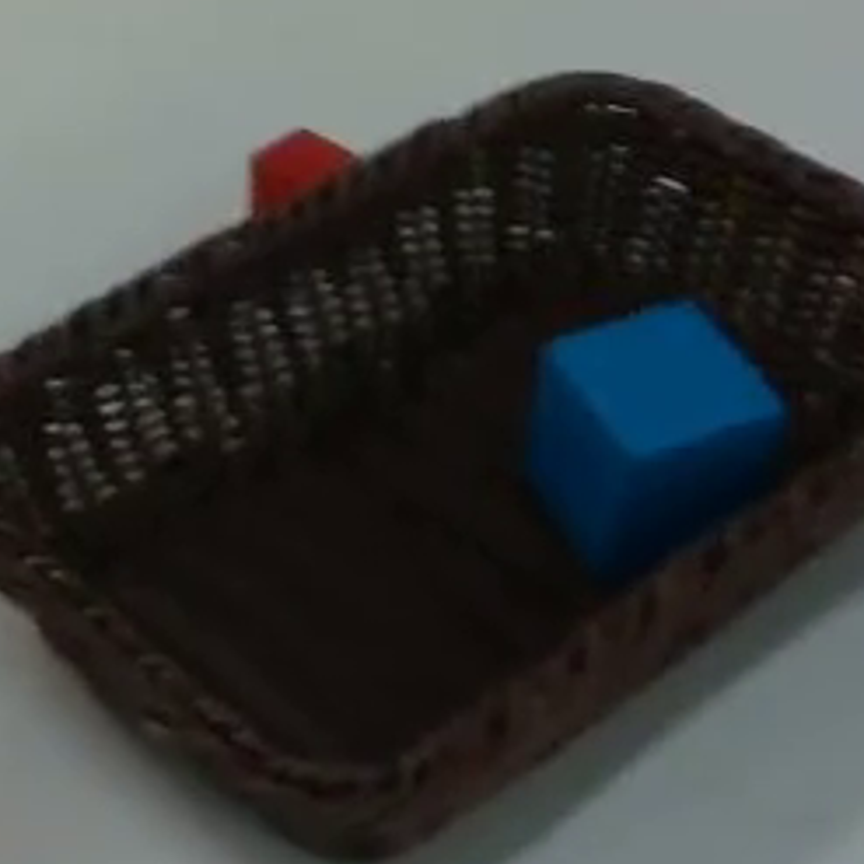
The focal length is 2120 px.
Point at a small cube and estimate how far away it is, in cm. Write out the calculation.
Location: (659, 425)
Edges: (541, 495), (747, 357)
Span in pixels = sqrt((747 - 541)^2 + (495 - 357)^2) = 248 px
True span ≈ 7.0 cm
Distance = focal length * true span / span in pixels = 2120 * 7.0 / 248 = 59.8 cm
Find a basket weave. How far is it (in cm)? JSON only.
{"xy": [246, 491], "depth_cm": 64.0}
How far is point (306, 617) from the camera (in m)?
0.60
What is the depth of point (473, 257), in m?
0.69
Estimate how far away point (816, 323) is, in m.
0.66
